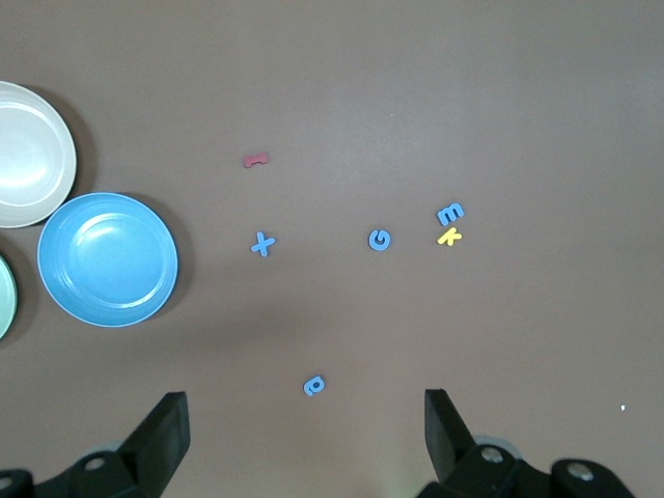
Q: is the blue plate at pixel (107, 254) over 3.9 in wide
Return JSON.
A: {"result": true}
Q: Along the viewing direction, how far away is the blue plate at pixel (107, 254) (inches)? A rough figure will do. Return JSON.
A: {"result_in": 23}
